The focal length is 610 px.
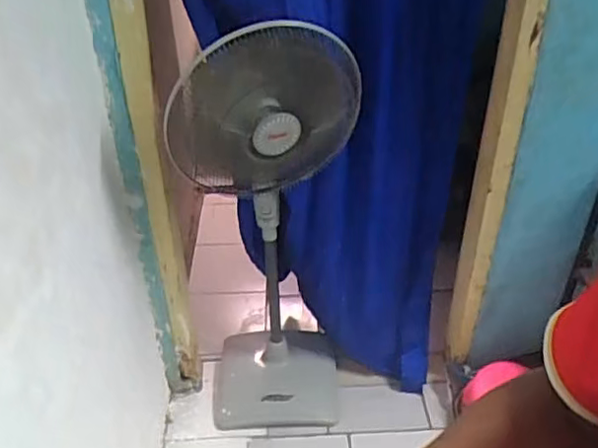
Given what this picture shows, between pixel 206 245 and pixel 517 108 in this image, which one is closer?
pixel 517 108

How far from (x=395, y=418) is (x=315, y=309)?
1.300 ft

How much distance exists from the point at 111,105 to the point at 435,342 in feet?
4.222

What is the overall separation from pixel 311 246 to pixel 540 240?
24.23 inches

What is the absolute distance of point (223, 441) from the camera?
67.41 inches

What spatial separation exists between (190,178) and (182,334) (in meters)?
0.444

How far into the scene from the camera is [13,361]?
1.340 m

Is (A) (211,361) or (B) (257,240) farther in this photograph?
(A) (211,361)

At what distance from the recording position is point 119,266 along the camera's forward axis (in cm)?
148.7

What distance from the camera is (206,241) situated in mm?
2131

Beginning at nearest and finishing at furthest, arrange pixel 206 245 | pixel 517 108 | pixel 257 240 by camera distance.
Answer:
pixel 517 108, pixel 257 240, pixel 206 245

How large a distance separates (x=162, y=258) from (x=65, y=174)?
1.424ft

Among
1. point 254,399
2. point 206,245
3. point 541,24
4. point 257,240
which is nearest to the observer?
point 541,24

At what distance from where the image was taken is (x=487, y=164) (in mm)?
1468

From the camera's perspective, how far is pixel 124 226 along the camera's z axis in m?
1.447

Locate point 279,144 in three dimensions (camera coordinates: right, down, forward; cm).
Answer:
(-3.9, -16.2, 125.0)

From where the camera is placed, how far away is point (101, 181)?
130.9cm

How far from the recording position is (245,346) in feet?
6.241

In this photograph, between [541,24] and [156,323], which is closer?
[541,24]

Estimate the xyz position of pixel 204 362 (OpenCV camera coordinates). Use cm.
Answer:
(-28.7, 42.3, 187.2)

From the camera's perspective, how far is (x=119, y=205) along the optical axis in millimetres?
1412

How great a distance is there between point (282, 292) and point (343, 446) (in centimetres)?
57.1

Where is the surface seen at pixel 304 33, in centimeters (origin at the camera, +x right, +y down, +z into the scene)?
(1.0, -35.8, 115.0)
